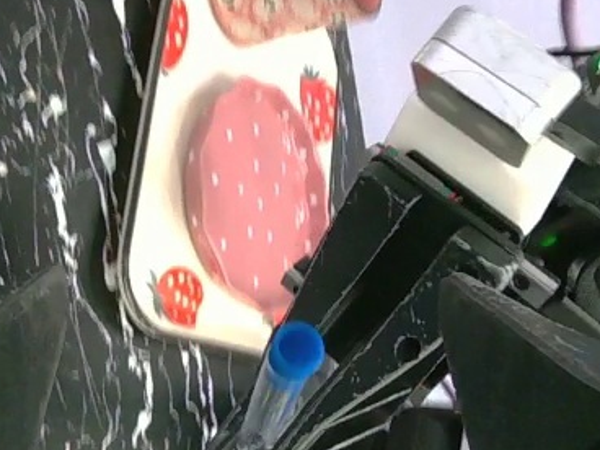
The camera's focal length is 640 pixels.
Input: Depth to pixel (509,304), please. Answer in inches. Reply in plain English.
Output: From the lens, pixel (509,304) is about 4.8 in away.
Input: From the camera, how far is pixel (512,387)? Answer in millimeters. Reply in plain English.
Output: From where the picture was taken, pixel (512,387) is about 104 mm away.
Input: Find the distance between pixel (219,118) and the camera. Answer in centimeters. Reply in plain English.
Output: From the lens, pixel (219,118) is about 48.3 cm away.
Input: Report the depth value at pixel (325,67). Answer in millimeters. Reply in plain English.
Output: The range from the camera to pixel (325,67) is 677 mm.
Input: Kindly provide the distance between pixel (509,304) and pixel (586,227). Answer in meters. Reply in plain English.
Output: A straight line from pixel (509,304) to pixel (586,227) would be 0.187 m long.
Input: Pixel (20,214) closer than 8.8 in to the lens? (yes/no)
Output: No
